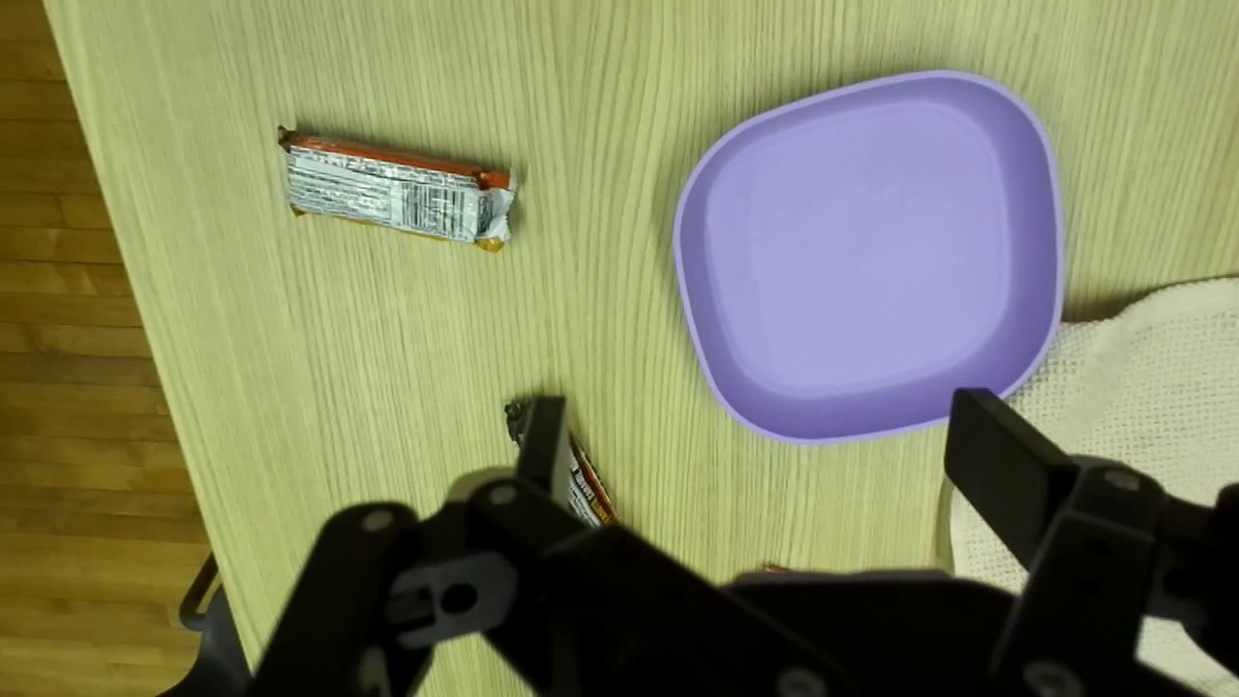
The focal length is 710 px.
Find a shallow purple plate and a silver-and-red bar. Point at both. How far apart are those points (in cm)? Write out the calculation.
Shallow purple plate: pixel (858, 257), depth ≈ 38.0 cm
Silver-and-red bar: pixel (387, 192), depth ≈ 35.7 cm
Difference in the image plane ≈ 24.7 cm
Depth difference = 38.0 - 35.7 = 2.3 cm
Distance = √(difference in the image plane² + depth difference²) = √(24.7² + 2.3²) = 24.8 cm
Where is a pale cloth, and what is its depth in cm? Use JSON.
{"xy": [1162, 398], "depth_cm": 39.6}
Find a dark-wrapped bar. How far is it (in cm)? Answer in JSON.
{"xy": [593, 490], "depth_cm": 43.8}
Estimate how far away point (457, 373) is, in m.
0.426
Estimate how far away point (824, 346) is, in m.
0.401
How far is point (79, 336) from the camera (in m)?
1.269
